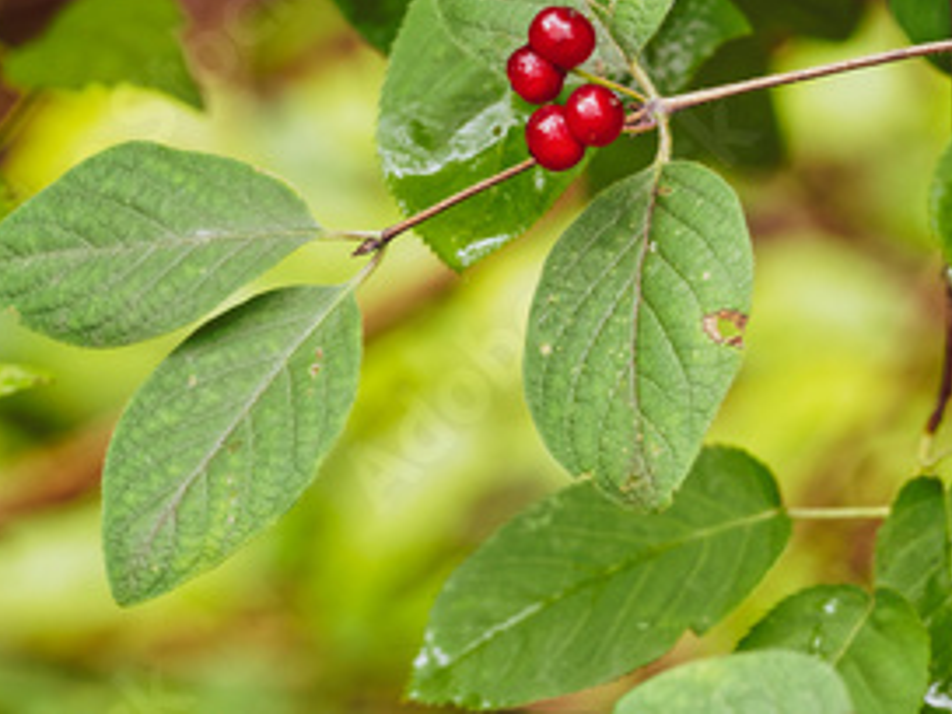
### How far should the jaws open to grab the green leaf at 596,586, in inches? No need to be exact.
Approximately 1 in.

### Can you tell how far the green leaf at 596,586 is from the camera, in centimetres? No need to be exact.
About 27 cm from the camera.

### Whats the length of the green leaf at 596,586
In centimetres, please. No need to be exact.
It's 5 cm long.

